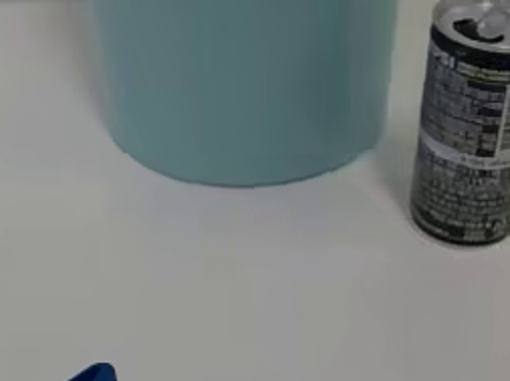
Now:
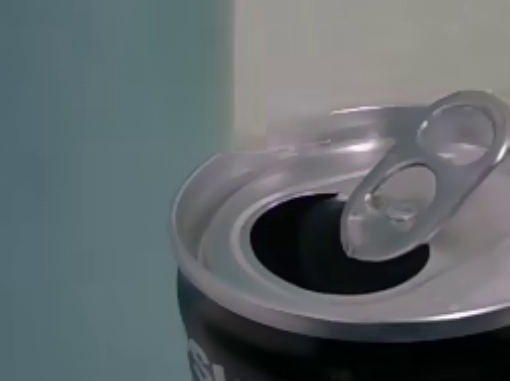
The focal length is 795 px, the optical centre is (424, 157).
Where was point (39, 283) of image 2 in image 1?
out of view
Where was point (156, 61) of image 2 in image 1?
out of view
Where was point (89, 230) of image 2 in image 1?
out of view
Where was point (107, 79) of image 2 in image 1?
out of view
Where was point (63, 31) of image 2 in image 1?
out of view
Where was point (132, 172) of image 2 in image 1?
out of view
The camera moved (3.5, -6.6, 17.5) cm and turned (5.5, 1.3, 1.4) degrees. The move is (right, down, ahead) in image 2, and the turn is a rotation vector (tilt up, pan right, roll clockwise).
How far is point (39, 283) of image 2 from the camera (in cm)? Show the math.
Same point in image 1: out of view, so can't triangulate
Depth by eye ≈ 17.2 cm
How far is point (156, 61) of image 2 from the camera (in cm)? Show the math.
Same point in image 1: out of view, so can't triangulate
Depth by eye ≈ 17.2 cm
